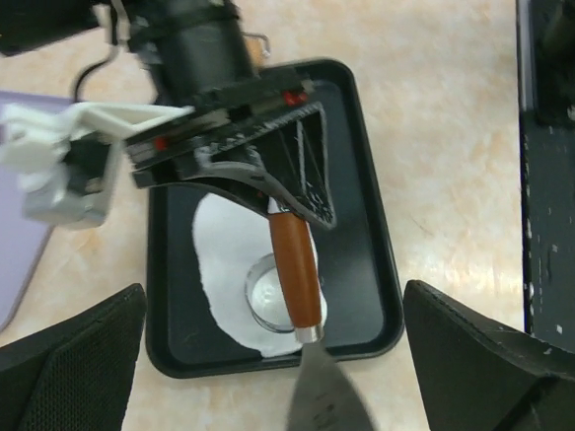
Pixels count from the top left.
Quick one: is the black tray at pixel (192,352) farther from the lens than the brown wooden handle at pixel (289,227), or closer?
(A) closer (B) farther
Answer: (B) farther
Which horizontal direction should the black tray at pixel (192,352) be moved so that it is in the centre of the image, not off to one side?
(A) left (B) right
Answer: (B) right
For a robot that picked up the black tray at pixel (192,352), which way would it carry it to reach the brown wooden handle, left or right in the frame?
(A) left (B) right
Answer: (B) right
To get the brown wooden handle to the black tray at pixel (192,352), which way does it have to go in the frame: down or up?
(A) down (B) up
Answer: (A) down
